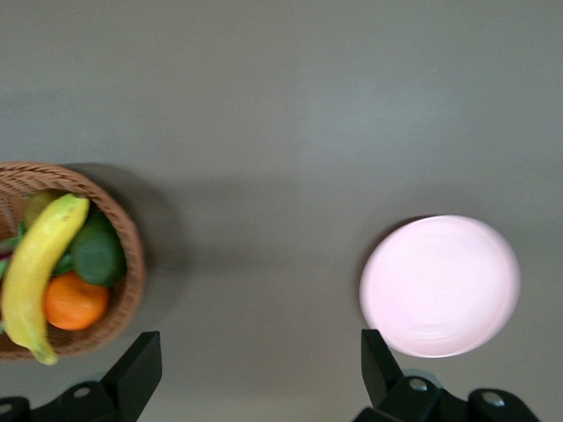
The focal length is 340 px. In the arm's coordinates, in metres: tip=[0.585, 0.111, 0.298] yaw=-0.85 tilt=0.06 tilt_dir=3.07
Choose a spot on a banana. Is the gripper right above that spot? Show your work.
Banana: pixel (57, 224)
Where the gripper would land: (282, 222)
Offset right in the image ≈ -0.248 m
Offset up in the image ≈ 0.017 m
Image right, in the arm's axes = (cos(yaw), sin(yaw)) = (cos(-0.85), sin(-0.85)) = (0.660, -0.751)
Image up, in the arm's axes = (-sin(yaw), cos(yaw)) = (0.751, 0.660)
Move = offset right × image right + offset up × image up = -0.248 × (0.660, -0.751) + 0.017 × (0.751, 0.660) = (-0.151, 0.197) m
Goal = tip + move = (0.585, 0.111) + (-0.151, 0.197) = (0.434, 0.308) m
Length of the move = √((-0.151)² + 0.197²) = 0.248 m
Lined up (within 0.02 m)? 0.248 ≥ 0.02, so no
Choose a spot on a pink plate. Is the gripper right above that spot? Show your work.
Pink plate: pixel (441, 285)
Where the gripper would land: (282, 222)
Offset right in the image ≈ 0.215 m
Offset up in the image ≈ -0.087 m
Image right, in the arm's axes = (cos(yaw), sin(yaw)) = (cos(-0.85), sin(-0.85)) = (0.660, -0.751)
Image up, in the arm's axes = (-sin(yaw), cos(yaw)) = (0.751, 0.660)
Move = offset right × image right + offset up × image up = 0.215 × (0.660, -0.751) + (-0.087) × (0.751, 0.660) = (0.077, -0.219) m
Goal = tip + move = (0.585, 0.111) + (0.077, -0.219) = (0.662, -0.108) m
Length of the move = √(0.077² + (-0.219)²) = 0.232 m
Lined up (within 0.02 m)? 0.232 ≥ 0.02, so no
